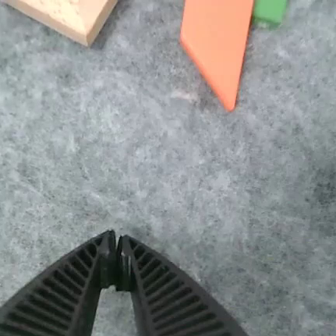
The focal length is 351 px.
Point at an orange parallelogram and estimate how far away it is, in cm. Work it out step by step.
Position in the image: (218, 40)
Opposite edges: (182, 45), (243, 56)
Size in the image = √((243 - 182)² + (56 - 45)²) = 62 px
True size ≈ 2.8 cm
Distance = focal length · true size / size in the image = 351 · 2.8 / 62 = 15.9 cm
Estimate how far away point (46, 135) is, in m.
0.159
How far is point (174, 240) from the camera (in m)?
0.158
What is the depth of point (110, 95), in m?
0.161
